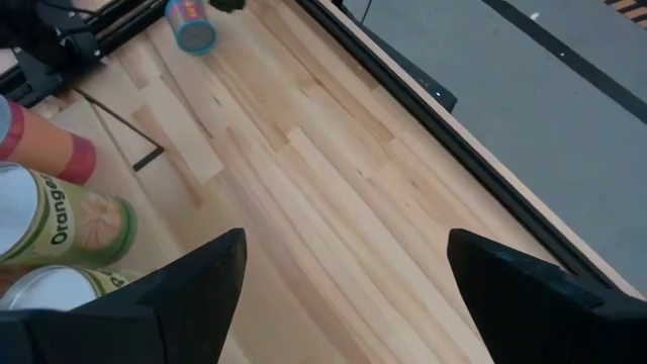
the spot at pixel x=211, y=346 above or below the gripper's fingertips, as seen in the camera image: below
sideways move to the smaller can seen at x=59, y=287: left 6.6 inches
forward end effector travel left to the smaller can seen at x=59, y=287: 2.6 inches
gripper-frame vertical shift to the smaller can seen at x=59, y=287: down 2.8 inches
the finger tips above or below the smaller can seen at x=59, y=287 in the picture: above
